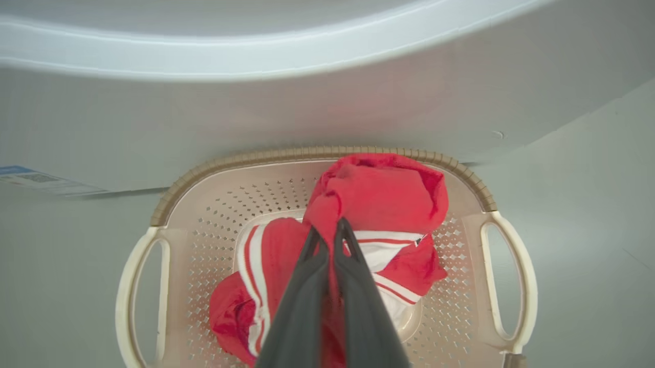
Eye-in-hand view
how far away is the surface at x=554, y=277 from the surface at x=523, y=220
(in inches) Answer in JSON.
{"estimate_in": 4.4}

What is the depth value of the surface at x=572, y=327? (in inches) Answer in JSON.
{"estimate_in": 15.7}

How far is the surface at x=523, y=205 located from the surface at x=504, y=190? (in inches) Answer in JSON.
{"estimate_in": 1.8}

